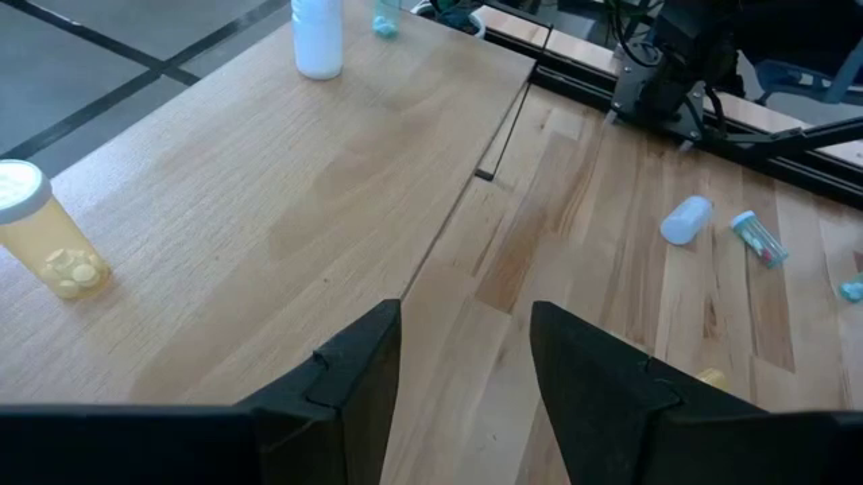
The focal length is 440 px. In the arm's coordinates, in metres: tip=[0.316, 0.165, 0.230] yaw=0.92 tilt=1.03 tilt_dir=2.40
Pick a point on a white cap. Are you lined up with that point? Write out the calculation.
White cap: pixel (24, 186)
Where the gripper would land if lowered vertically: (427, 431)
Offset right in the image ≈ -0.151 m
Offset up in the image ≈ 0.058 m
Image right, in the arm's axes = (cos(yaw), sin(yaw)) = (cos(0.92), sin(0.92)) = (0.606, 0.796)
Image up, in the arm's axes = (-sin(yaw), cos(yaw)) = (-0.796, 0.606)
Move = offset right × image right + offset up × image up = -0.151 × (0.606, 0.796) + 0.058 × (-0.796, 0.606) = (-0.138, -0.085) m
New position = tip + move = (0.316, 0.165) + (-0.138, -0.085) = (0.178, 0.080) m
Distance to move = √((-0.138)² + (-0.085)²) = 0.162 m
Lined up (within 0.02 m)? 0.162 ≥ 0.02, so no
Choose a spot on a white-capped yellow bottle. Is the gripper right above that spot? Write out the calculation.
White-capped yellow bottle: pixel (43, 240)
Where the gripper would land if lowered vertically: (427, 431)
Offset right in the image ≈ -0.154 m
Offset up in the image ≈ 0.052 m
Image right, in the arm's axes = (cos(yaw), sin(yaw)) = (cos(0.92), sin(0.92)) = (0.606, 0.796)
Image up, in the arm's axes = (-sin(yaw), cos(yaw)) = (-0.796, 0.606)
Move = offset right × image right + offset up × image up = -0.154 × (0.606, 0.796) + 0.052 × (-0.796, 0.606) = (-0.135, -0.091) m
New position = tip + move = (0.316, 0.165) + (-0.135, -0.091) = (0.181, 0.074) m
Distance to move = √((-0.135)² + (-0.091)²) = 0.163 m
Lined up (within 0.02 m)? 0.163 ≥ 0.02, so no
